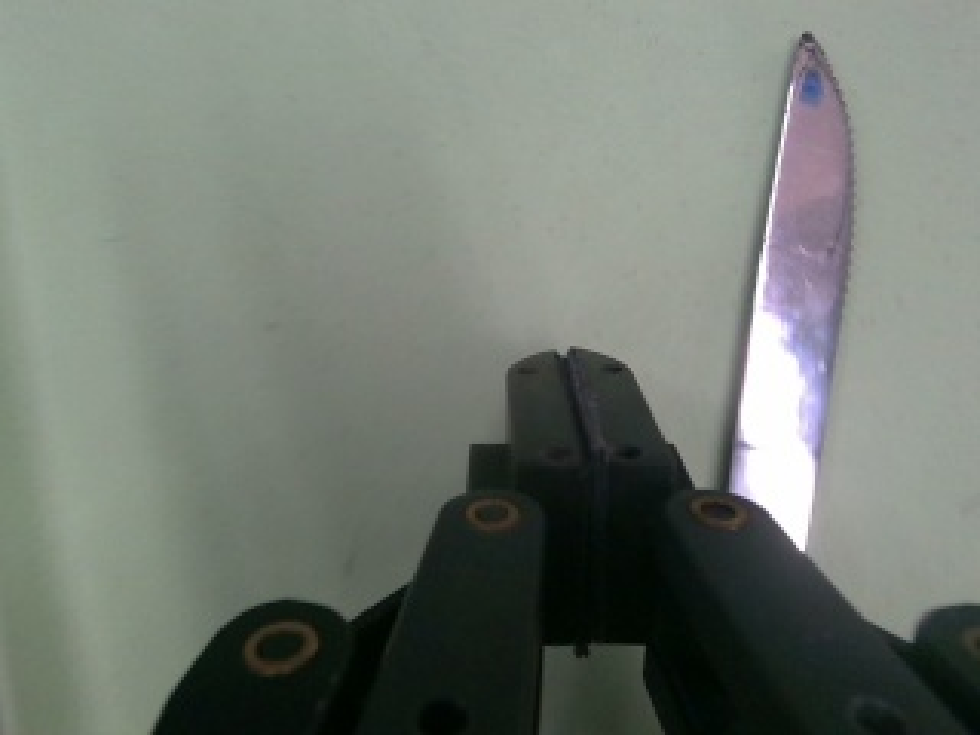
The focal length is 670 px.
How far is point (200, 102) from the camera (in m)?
0.139
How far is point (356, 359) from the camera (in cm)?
12.6
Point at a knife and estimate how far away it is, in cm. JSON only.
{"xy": [800, 277], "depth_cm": 11.7}
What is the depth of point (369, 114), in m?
0.133
